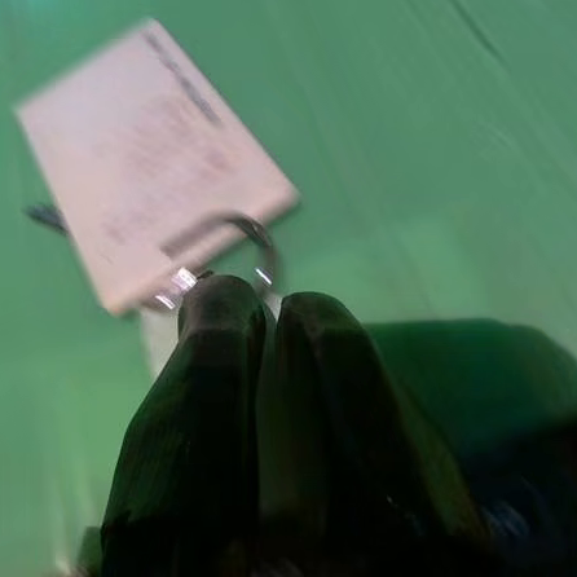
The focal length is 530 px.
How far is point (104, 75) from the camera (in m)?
0.150
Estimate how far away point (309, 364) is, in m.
0.076
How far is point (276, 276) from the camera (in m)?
0.128
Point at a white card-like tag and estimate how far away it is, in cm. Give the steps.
Location: (145, 153)
Opposite edges: (64, 216), (228, 107)
Apparent size = √((228 − 64)² + (216 − 107)²) = 197 px
True size ≈ 5.0 cm
Depth = focal length × true size ÷ apparent size = 530 × 5.0 ÷ 197 = 13.5 cm
